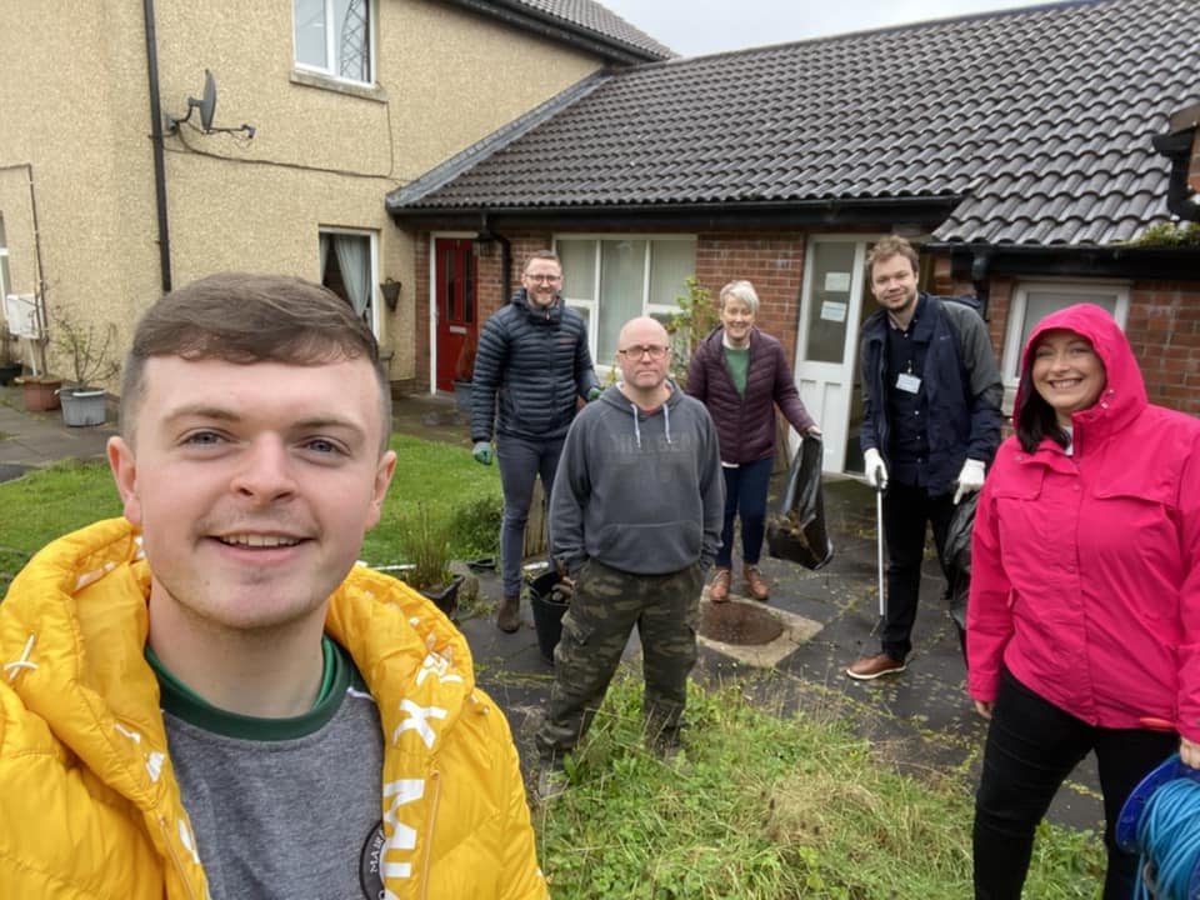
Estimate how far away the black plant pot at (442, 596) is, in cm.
423.8
